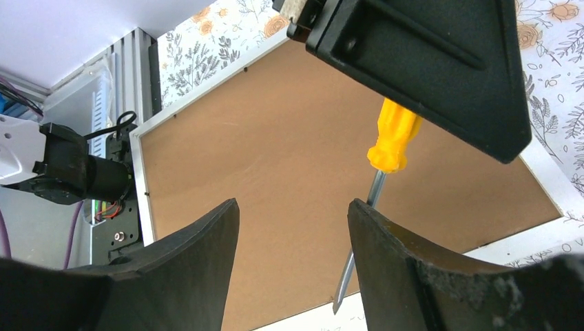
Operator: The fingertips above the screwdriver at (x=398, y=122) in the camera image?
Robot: No.
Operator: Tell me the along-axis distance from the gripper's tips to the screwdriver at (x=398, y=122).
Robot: Still 1.1 cm.
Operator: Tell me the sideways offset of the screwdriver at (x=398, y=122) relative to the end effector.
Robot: 4.3 cm to the right, more or less.
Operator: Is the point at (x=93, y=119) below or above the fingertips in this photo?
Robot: The point at (x=93, y=119) appears above the fingertips in the photo.
